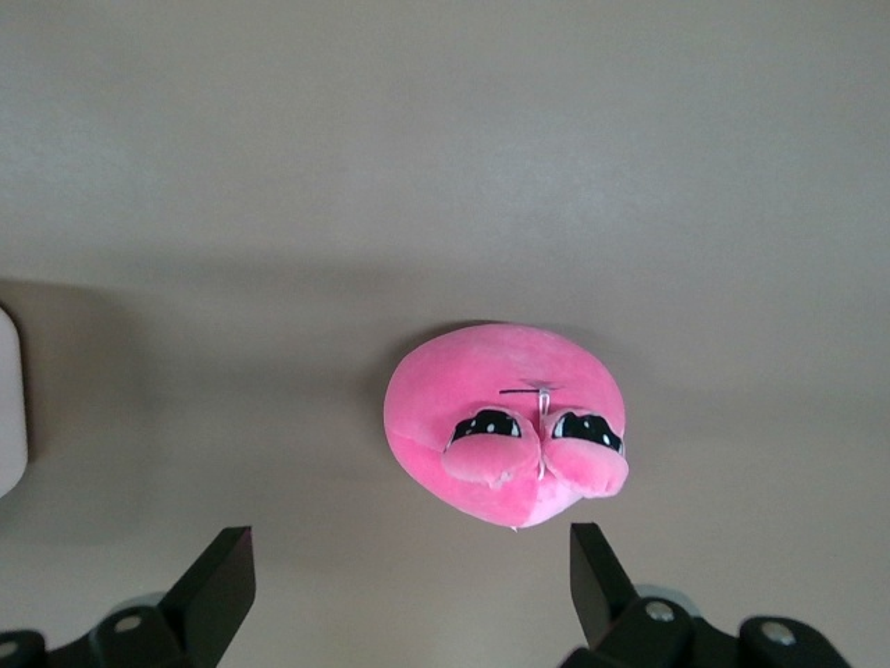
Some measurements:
Q: Sideways move to line up with the toy located at <505, 416>, please.
A) left by 48 mm
B) right by 48 mm
A: B
Q: How far must the end effector move forward until its tips are level with the toy located at <505, 416>?
A) 373 mm
B) 173 mm
A: B
